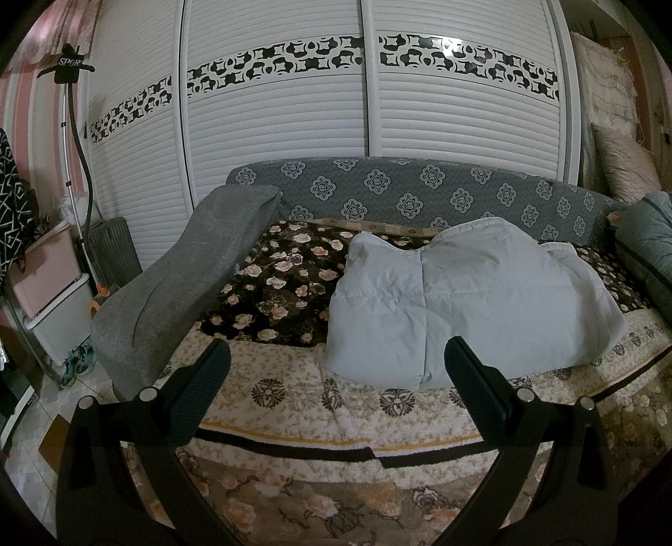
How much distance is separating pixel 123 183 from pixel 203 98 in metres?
0.76

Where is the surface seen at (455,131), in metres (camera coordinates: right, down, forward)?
(0.472, -0.549, 0.847)

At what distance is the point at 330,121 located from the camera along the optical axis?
92.8 cm

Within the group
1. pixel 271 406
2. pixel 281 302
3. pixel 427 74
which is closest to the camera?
pixel 271 406

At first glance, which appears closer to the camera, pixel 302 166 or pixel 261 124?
pixel 302 166

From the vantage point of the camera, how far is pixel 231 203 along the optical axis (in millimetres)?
644

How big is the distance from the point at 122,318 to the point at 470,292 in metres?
0.55

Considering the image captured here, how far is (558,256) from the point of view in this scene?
1.195 feet

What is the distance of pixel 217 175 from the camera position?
3.560 feet

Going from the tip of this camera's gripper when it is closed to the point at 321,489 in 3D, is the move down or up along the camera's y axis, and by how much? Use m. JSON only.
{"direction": "down", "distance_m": 0.194}

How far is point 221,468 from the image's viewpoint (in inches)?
8.12

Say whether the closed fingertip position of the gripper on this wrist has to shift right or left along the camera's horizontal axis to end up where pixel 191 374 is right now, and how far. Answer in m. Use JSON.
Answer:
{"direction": "left", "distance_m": 0.051}

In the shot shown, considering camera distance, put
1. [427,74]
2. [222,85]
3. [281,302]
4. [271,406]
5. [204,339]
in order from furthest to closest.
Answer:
[222,85]
[427,74]
[281,302]
[204,339]
[271,406]

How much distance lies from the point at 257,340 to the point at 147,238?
1402mm

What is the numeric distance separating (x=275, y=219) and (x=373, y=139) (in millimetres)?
514

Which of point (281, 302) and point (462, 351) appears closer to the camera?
point (462, 351)

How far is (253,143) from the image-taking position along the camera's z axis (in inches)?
39.30

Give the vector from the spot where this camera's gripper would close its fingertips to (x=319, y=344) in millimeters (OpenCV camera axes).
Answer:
(-26, 82, 268)

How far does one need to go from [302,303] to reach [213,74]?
3.738ft

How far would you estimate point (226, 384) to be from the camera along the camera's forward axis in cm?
32.0

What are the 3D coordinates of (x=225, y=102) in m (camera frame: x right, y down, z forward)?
(-0.493, -0.749, 0.910)

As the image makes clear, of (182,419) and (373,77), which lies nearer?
(182,419)

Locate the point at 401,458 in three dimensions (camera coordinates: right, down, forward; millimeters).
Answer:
(73, 210, 226)

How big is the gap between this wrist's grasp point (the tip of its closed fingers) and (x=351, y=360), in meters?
0.18

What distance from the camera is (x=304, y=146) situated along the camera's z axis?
0.99 m

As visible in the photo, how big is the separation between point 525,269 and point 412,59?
0.93 m

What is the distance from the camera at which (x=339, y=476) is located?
0.689 ft
